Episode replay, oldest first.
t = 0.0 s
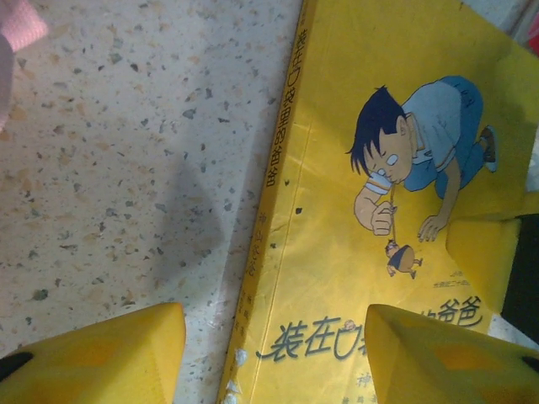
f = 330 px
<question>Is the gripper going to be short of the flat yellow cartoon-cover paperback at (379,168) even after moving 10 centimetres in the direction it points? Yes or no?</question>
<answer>No</answer>
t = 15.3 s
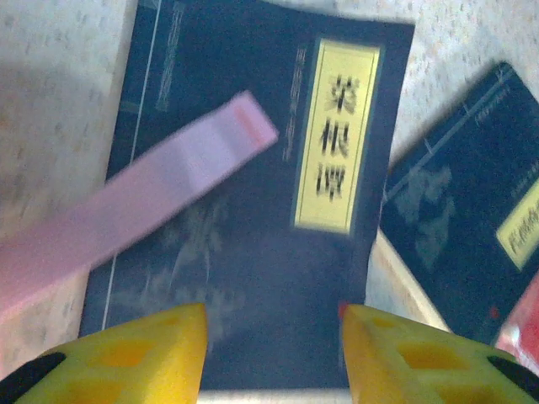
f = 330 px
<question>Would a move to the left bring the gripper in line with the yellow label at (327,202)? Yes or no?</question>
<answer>No</answer>
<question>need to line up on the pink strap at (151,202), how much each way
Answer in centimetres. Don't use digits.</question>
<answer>Five centimetres to the left / one centimetre up</answer>
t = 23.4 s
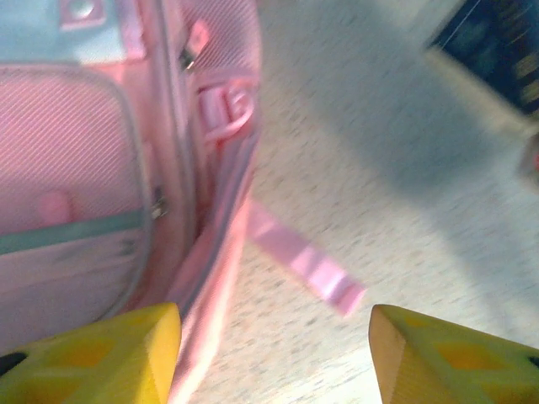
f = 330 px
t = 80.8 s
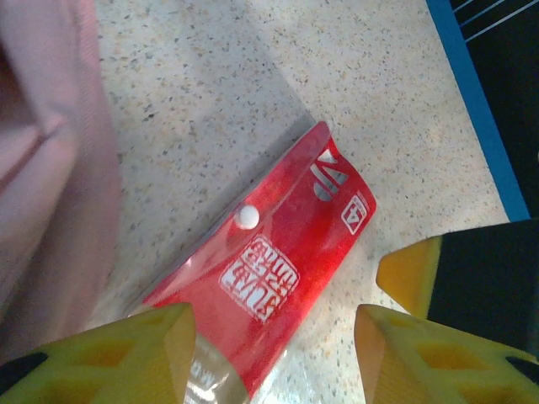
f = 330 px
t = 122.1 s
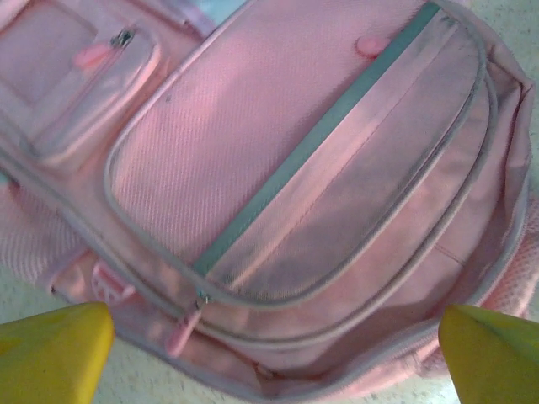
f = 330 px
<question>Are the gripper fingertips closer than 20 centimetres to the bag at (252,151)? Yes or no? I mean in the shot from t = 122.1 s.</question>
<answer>Yes</answer>
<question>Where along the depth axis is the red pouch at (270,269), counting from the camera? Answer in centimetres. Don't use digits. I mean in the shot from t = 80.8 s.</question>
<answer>Eighteen centimetres</answer>
